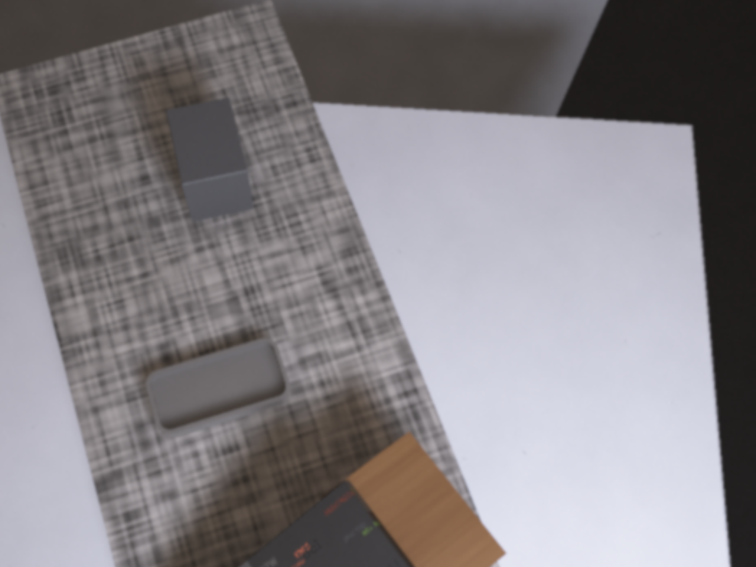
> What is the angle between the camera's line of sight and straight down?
24°
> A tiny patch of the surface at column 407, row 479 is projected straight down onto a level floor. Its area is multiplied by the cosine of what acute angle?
0°
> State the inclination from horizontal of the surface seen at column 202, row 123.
0°
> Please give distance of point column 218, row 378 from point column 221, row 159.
14.3 cm
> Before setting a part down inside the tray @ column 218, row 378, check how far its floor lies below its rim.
0.9 cm
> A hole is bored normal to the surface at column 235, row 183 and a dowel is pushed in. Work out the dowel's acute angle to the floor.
0°
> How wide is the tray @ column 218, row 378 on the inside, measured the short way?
3.8 cm
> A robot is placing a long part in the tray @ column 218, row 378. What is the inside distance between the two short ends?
8.3 cm
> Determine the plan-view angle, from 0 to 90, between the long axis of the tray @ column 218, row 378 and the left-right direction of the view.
20°
